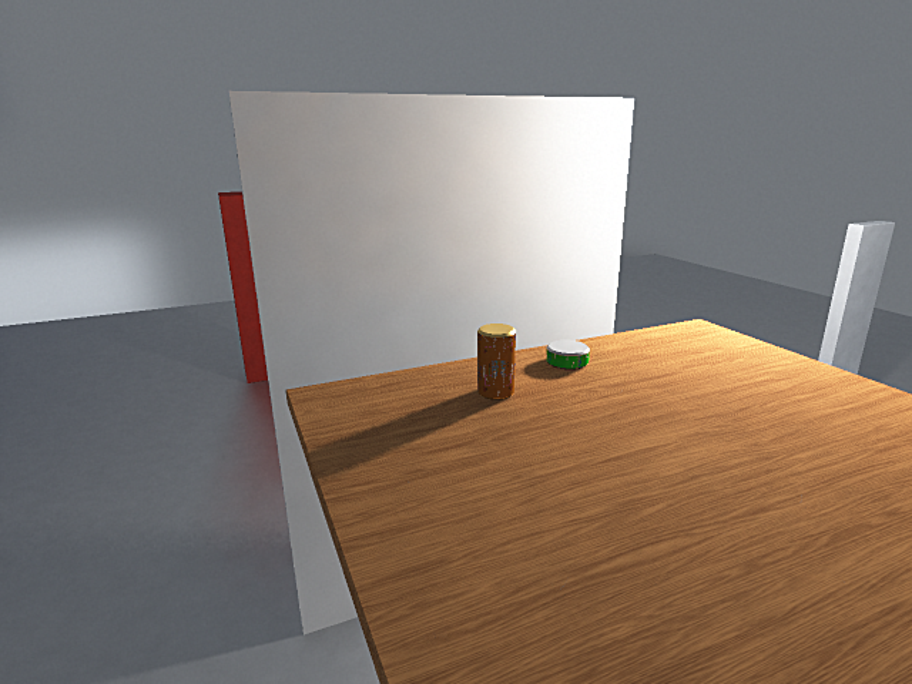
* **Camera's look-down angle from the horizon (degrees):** 20 deg
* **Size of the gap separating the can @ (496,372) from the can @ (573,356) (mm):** 134mm
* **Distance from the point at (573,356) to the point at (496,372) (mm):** 208mm
